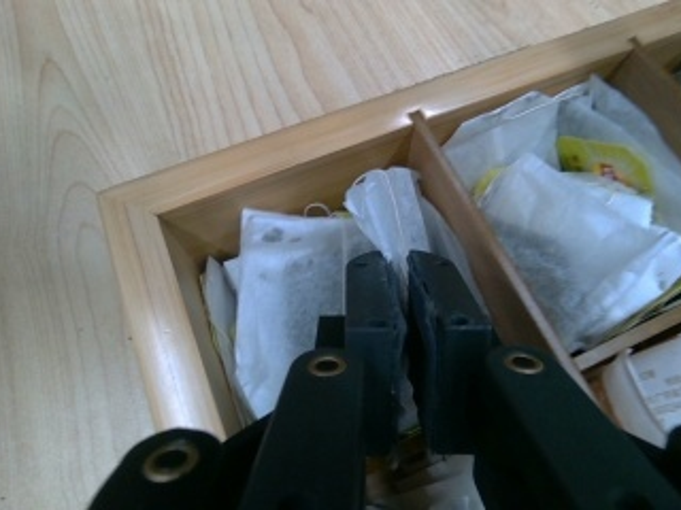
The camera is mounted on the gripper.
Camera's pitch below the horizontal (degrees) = 67 degrees
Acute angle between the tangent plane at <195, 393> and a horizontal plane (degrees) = 2 degrees
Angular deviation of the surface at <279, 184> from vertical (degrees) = 9 degrees
